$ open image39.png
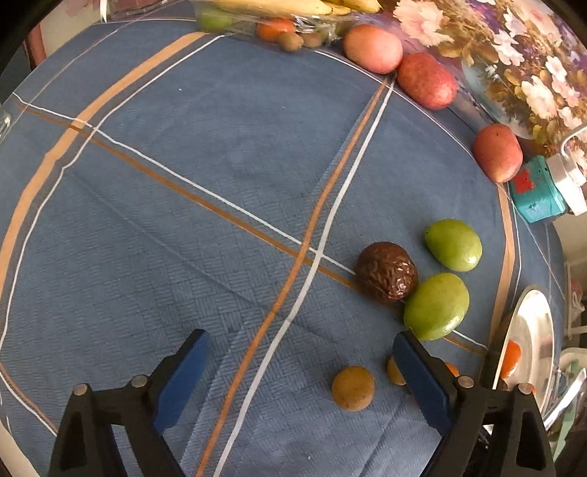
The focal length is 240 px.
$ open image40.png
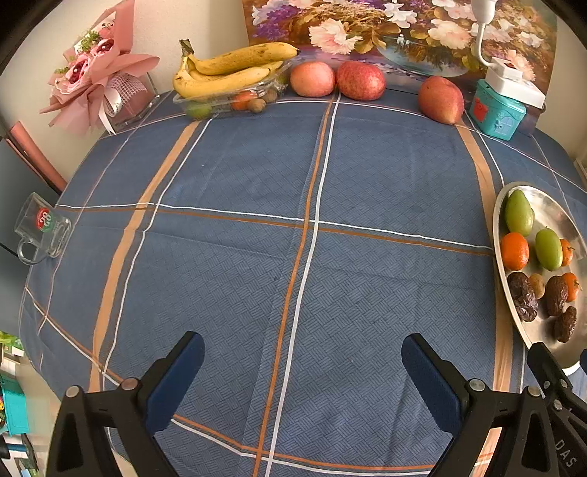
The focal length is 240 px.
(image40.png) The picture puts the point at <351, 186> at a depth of 0.239 m.
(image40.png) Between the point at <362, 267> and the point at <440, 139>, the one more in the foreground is the point at <362, 267>.
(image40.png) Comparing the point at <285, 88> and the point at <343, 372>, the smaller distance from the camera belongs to the point at <343, 372>.
